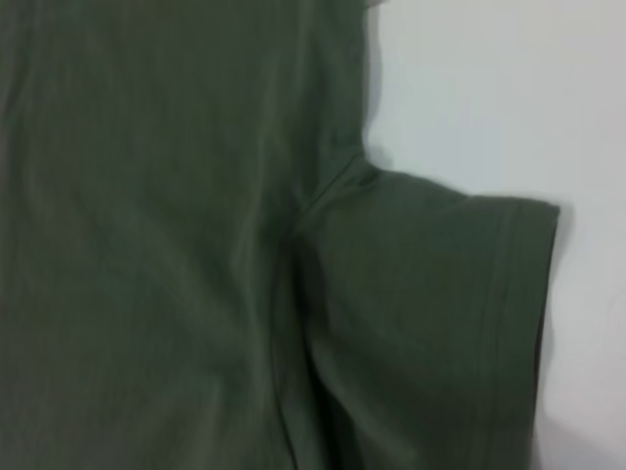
### Estimate how far from the lens the spot at (12, 120) is. Answer in inches.
15.7 in.

### Is the spot at (408, 307) nearer to the camera than the spot at (203, 123), or the other way round?
The spot at (408, 307).

### What's the straight distance from the spot at (408, 307) over to the spot at (12, 120), in inches?
12.1 in.

### Need to know the nearer one: the spot at (434, 84) or the spot at (190, 86).
The spot at (434, 84).

### Range to the spot at (118, 203), in inches?
12.9 in.

### Checking: how far is the spot at (91, 117) from my camera right now, in inches?
14.5 in.

